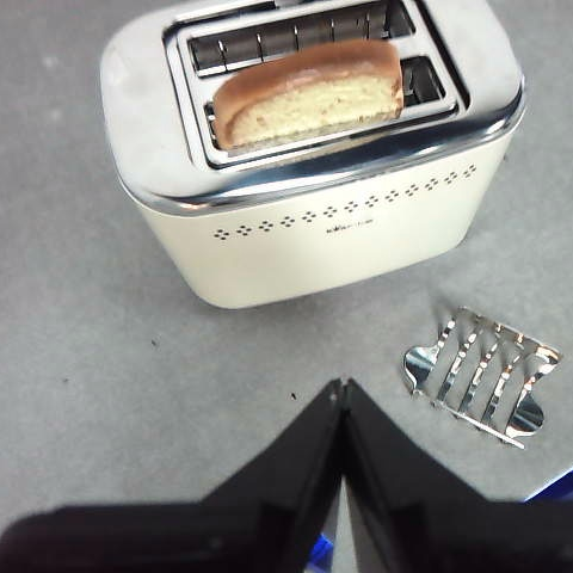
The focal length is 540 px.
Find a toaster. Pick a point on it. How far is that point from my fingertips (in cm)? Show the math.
Where the fingertips would meet: at (341, 396), depth ≈ 13.3 cm
Toaster: at (313, 214), depth ≈ 32.0 cm
Ahead = object depth - fingertip depth = 32.0 - 13.3 = 18.7 cm
Right of the fingertips ≈ -1.7 cm
Down from the fingertips ≈ -7.0 cm
Total distance = sqrt(ahead^2 + right^2 + down^2) = sqrt(18.7^2 + (-1.7)^2 + (-7.0)^2) = 20.0 cm
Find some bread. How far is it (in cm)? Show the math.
Position in the image: (331, 86)
Edge pixels: (214, 111), (400, 72)
Size in the image = sqrt((400 - 214)^2 + (111 - 72)^2) = 190 px
Actual size ≈ 10.2 cm
Distance = focal length * actual size / size in the image = 540 * 10.2 / 190 = 29.0 cm
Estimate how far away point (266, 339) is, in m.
0.450
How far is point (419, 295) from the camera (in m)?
0.465
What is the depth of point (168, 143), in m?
0.303
